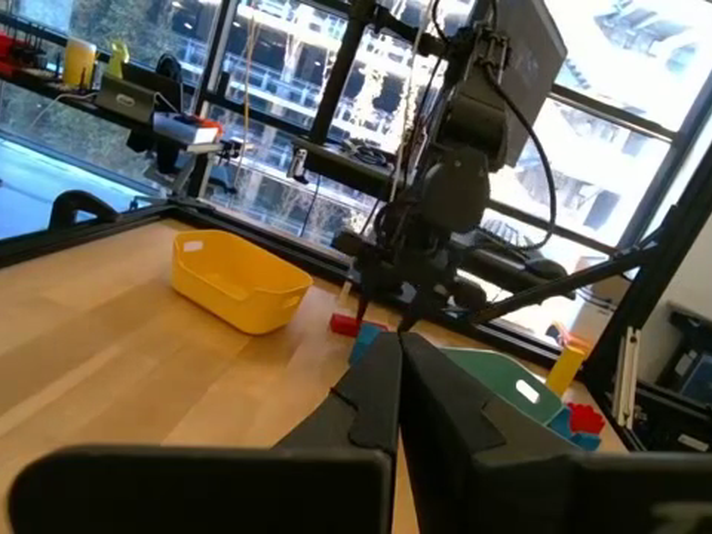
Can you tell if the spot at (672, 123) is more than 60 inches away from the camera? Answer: Yep
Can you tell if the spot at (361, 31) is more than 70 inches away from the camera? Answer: Nope
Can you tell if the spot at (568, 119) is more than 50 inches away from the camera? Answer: Yep
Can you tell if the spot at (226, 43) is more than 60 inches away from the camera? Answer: Yep
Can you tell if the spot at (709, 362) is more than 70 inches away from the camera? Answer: Yep
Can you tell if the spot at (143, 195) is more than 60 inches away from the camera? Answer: Yep
